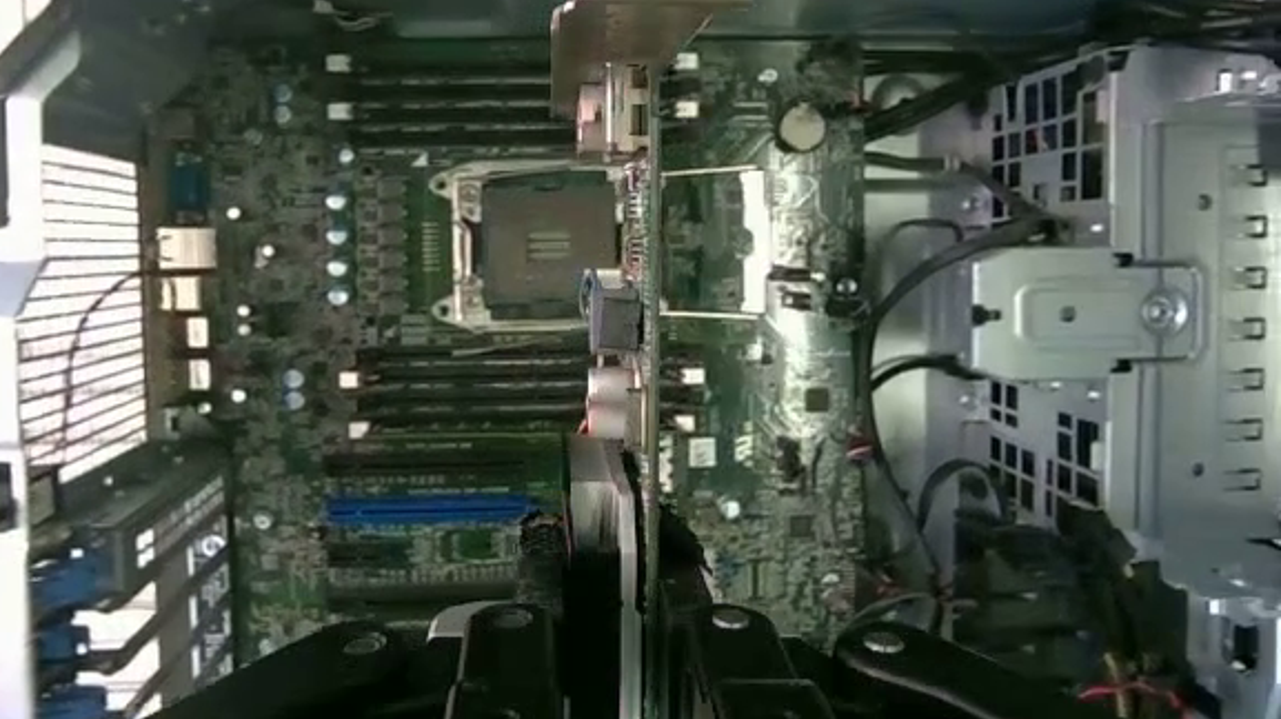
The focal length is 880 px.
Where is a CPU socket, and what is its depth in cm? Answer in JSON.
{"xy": [533, 223], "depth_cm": 38.6}
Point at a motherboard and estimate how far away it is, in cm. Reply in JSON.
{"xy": [409, 216], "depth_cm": 38.5}
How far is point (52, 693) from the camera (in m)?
0.272
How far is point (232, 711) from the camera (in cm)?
8.5
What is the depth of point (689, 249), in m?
0.392
